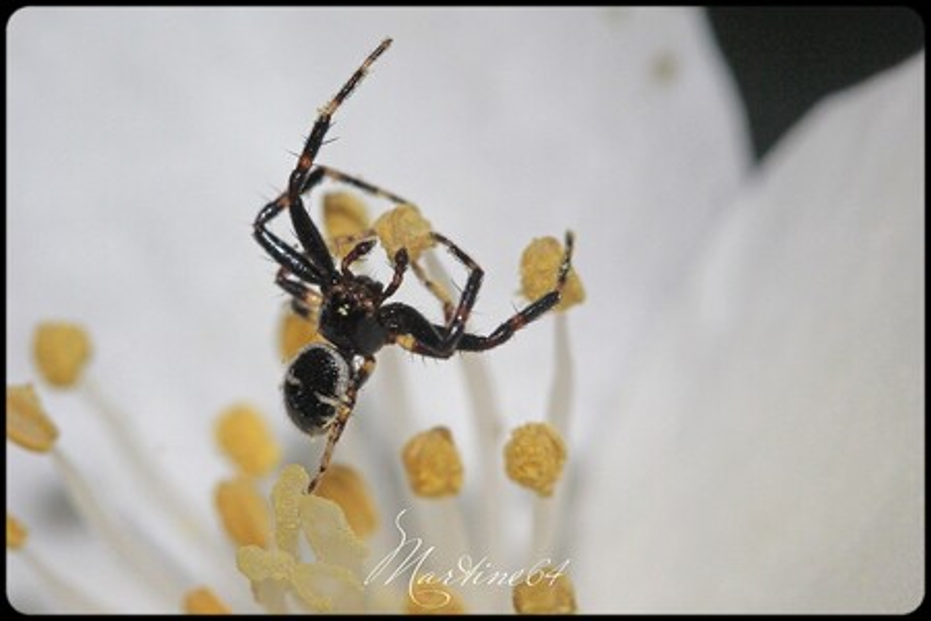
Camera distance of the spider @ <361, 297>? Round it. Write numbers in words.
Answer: six centimetres
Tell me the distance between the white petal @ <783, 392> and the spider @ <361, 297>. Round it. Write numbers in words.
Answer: one centimetre
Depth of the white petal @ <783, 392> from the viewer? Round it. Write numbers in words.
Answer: six centimetres
